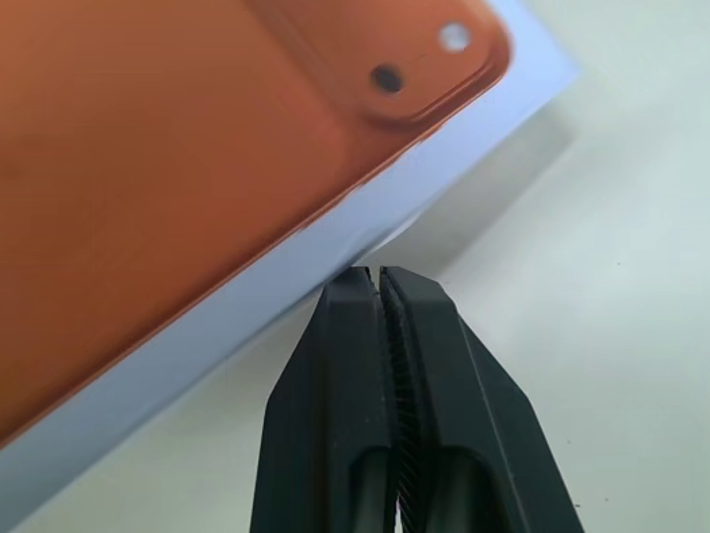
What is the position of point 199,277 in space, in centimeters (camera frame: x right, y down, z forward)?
(-2.6, 0.2, 8.8)

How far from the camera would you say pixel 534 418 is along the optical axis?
6.5cm

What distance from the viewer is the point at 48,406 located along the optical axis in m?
0.08

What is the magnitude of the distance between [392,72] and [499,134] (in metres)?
0.02

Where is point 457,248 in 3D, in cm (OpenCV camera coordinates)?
(2.3, -0.4, 12.0)

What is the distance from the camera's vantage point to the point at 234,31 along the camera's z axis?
10.1 centimetres

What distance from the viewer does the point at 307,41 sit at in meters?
0.10

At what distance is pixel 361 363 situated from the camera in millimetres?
68

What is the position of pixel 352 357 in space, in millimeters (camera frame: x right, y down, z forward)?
(0, 12, 69)

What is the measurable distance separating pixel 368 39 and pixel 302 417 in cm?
7.6

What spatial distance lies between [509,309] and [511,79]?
1.96 inches

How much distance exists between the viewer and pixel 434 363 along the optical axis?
0.222ft

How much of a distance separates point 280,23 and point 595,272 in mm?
90

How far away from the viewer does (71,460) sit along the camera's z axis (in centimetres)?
7.4

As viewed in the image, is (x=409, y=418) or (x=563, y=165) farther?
(x=563, y=165)

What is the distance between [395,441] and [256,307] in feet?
0.10

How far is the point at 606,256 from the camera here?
13.0 cm

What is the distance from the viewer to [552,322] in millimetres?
124

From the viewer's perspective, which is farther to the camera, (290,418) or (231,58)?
(231,58)

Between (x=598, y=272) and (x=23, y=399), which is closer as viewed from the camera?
(x=23, y=399)
